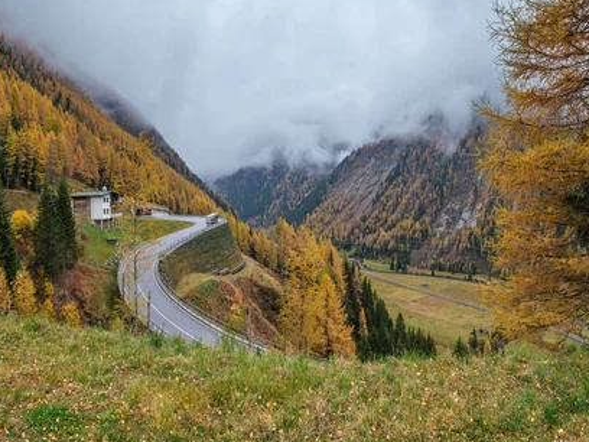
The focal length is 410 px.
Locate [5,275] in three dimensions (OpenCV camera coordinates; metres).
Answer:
(-27.36, 5.19, 39.38)

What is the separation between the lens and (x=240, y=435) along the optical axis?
6.09m

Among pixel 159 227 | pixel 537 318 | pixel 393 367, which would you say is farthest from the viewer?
pixel 159 227

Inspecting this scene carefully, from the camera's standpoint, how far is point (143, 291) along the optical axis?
141 feet

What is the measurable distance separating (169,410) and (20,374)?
165 inches

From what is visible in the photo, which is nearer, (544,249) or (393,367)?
(393,367)

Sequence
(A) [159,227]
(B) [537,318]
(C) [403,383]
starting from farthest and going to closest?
(A) [159,227] → (B) [537,318] → (C) [403,383]

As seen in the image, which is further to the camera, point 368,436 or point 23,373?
point 23,373

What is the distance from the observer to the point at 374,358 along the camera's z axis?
36.8ft

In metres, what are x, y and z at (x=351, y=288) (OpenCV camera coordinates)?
(10.28, 12.07, 71.92)

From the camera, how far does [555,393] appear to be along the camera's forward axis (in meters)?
7.34

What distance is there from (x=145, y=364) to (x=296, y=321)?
31.3 meters

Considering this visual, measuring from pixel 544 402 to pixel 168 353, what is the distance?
8457mm

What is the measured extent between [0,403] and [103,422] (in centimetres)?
226

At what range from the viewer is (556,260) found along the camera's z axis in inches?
437

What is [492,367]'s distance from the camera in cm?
904

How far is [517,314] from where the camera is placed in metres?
11.6

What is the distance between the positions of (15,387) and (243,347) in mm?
5056

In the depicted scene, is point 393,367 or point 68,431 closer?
point 68,431

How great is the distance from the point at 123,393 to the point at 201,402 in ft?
5.63

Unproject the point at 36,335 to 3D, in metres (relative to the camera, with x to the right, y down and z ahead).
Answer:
(-7.47, 3.35, 11.99)

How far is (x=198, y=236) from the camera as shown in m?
64.7

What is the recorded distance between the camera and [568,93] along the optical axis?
35.7ft
